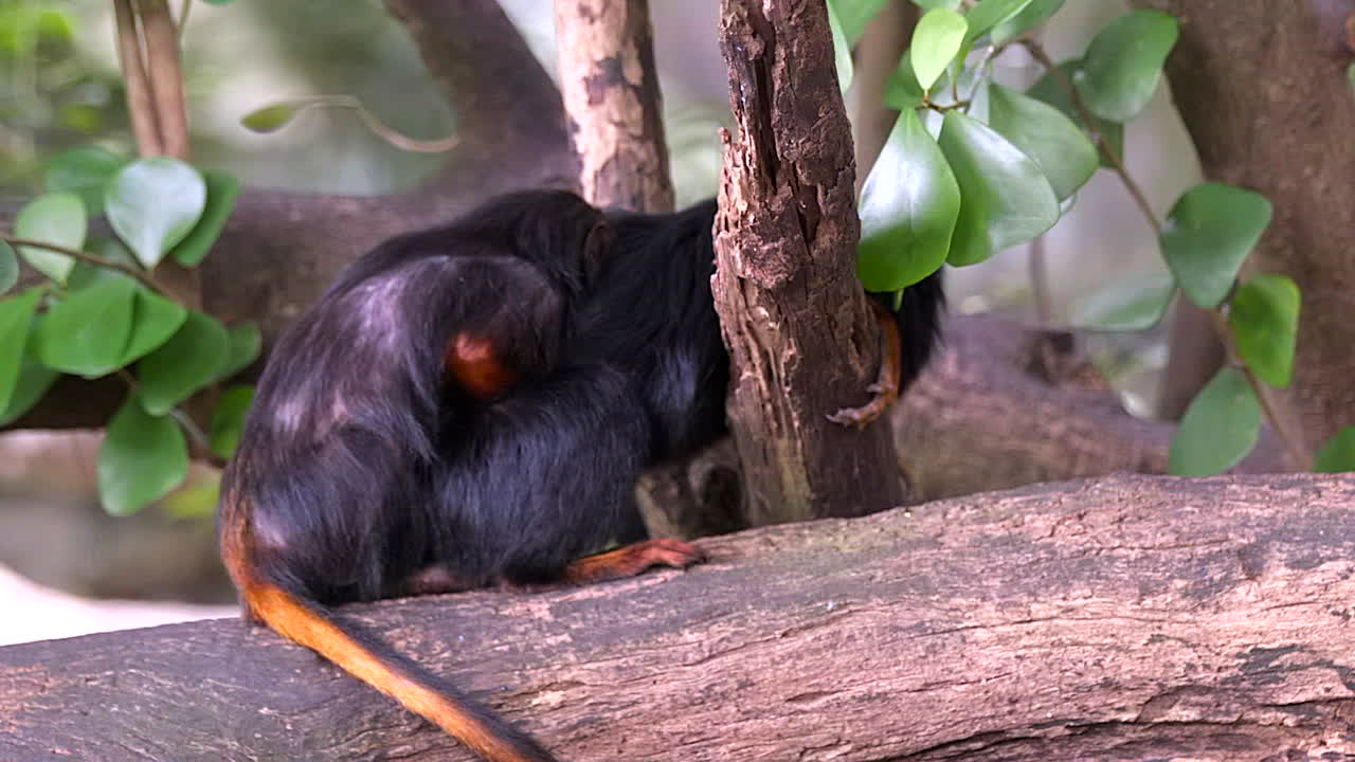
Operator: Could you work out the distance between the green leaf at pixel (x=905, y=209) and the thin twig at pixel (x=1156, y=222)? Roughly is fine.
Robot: 20 cm
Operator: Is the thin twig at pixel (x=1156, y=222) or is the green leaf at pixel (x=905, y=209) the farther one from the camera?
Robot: the thin twig
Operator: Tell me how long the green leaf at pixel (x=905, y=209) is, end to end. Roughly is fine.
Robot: 5 cm
